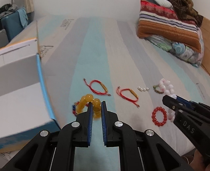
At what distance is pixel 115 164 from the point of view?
208mm

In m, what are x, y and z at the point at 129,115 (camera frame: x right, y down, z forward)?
(0.080, 0.097, 0.307)

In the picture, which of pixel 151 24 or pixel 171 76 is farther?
pixel 151 24

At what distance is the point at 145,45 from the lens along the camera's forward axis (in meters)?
0.761

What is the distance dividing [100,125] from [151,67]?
0.438m

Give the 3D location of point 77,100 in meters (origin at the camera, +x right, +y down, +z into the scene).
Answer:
(-0.086, 0.048, 0.311)

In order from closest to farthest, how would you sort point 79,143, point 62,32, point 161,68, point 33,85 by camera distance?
point 79,143, point 33,85, point 161,68, point 62,32

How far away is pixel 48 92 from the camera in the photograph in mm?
309

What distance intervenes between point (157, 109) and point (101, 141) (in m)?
0.227

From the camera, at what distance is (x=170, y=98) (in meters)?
0.156

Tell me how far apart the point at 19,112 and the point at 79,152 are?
0.228m

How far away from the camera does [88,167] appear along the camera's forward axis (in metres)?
0.192

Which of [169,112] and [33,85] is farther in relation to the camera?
[33,85]

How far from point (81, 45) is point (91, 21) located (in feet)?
1.808

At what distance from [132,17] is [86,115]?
134.2cm

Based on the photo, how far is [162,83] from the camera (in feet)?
0.600

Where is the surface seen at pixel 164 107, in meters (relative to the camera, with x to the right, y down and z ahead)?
(0.238, 0.091, 0.350)

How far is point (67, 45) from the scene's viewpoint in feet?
1.819

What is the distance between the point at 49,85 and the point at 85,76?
14.1 cm

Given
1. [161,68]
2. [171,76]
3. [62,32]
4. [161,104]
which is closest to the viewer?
[161,104]

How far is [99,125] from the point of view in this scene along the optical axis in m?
0.274

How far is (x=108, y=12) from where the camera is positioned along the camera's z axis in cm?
98.3

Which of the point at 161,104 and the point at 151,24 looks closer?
the point at 161,104
